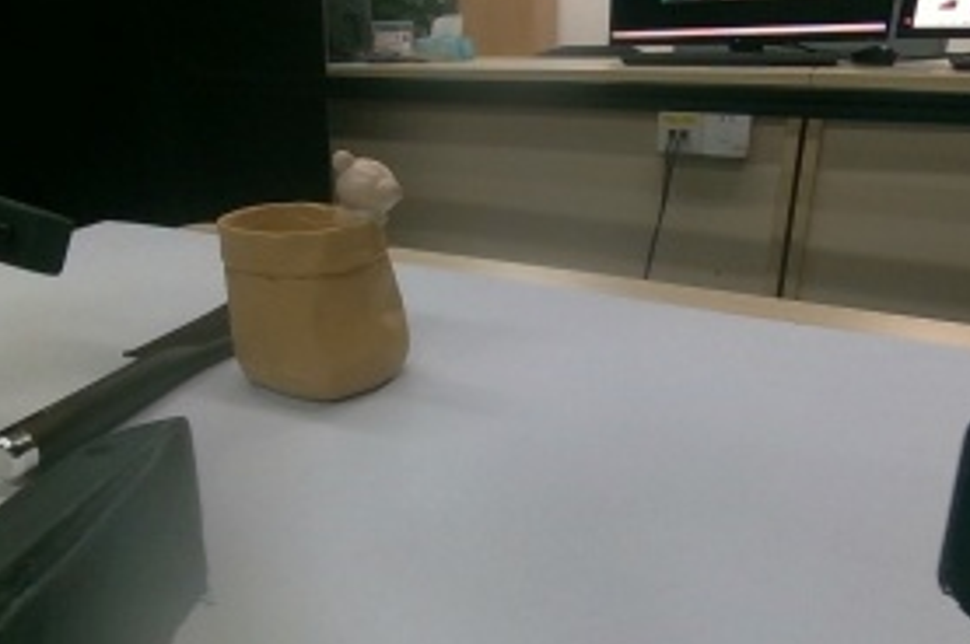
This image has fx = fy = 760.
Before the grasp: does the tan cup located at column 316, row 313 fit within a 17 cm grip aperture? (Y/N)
Y

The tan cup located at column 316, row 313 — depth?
Somewhere near 13.0 in.

